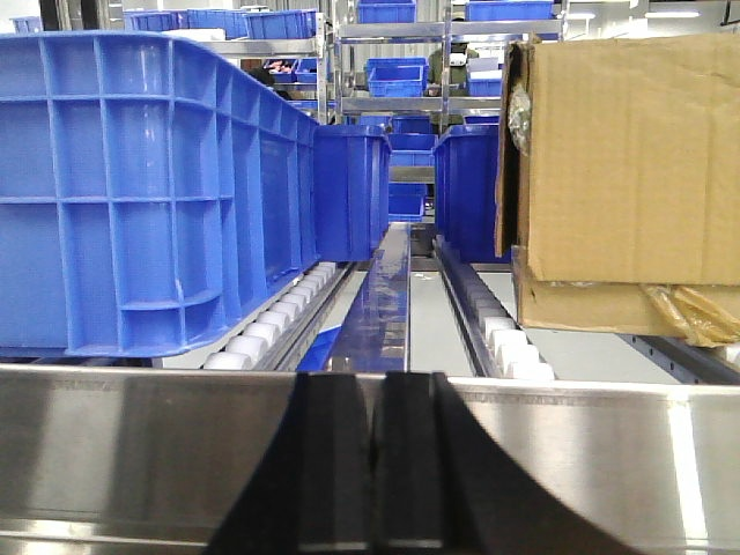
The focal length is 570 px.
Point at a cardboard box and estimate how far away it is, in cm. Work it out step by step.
Position in the image: (631, 175)
Edges: (623, 39), (623, 332)
Apparent size = 332 - 39 = 293 px
Real size: about 19.1 cm
Depth = focal length * real size / apparent size = 570 * 19.1 / 293 = 37.2 cm
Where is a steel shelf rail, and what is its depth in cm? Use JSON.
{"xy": [150, 446], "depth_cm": 21.9}
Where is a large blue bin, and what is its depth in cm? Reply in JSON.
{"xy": [150, 184], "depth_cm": 28.5}
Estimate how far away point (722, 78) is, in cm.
35.3
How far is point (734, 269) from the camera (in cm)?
36.2
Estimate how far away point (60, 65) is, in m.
0.271
